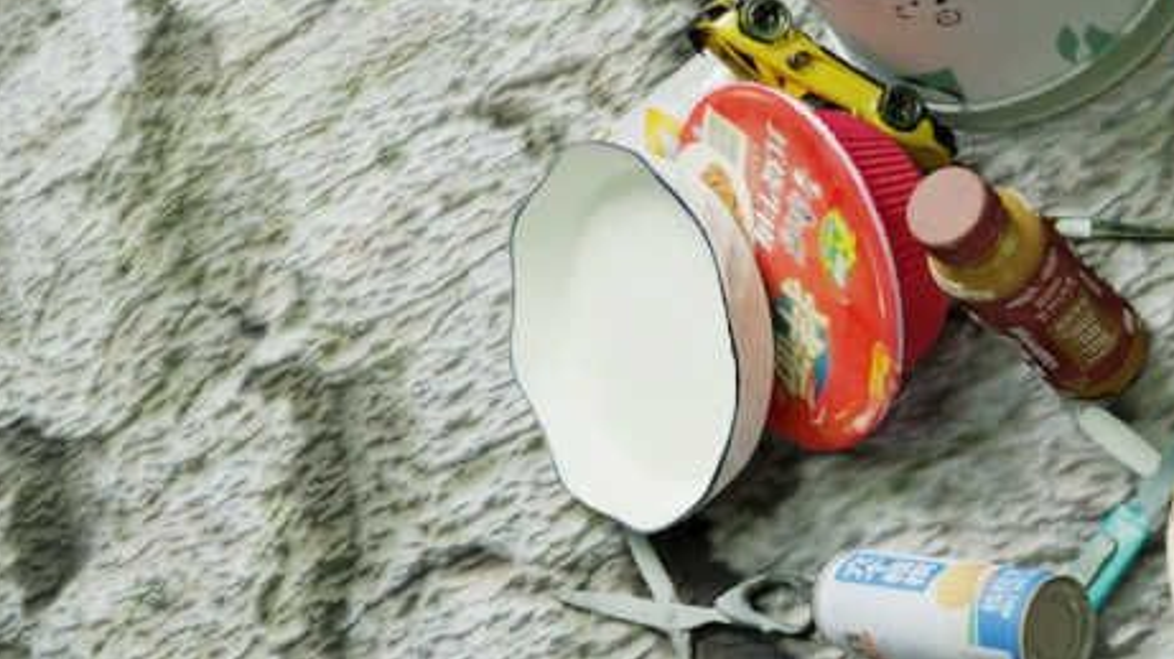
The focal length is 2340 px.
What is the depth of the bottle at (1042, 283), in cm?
109.3
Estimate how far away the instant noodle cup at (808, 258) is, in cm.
118.5
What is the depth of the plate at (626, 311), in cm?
122.0
